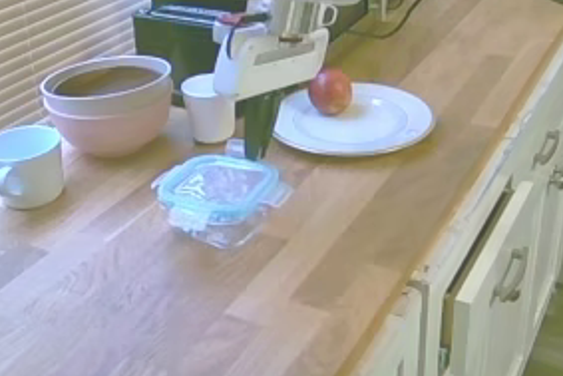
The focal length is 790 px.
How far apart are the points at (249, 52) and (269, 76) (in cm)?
6.3
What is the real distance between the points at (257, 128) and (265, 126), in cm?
1.1
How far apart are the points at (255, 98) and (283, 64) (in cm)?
5.4
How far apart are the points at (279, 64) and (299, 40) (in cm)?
3.7
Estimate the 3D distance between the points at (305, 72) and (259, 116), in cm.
8.8
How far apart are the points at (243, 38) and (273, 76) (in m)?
0.084
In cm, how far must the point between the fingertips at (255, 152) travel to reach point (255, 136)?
2.9
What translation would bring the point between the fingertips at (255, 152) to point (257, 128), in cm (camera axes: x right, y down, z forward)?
0.2, -3.0, -2.9
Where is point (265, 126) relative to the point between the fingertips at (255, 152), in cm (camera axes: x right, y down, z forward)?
1.2, -3.3, -2.6
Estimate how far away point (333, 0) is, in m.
0.826
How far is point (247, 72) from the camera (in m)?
0.895
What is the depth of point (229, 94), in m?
0.890
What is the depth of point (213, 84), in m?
0.898
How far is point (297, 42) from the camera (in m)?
0.935
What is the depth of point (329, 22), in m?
0.978
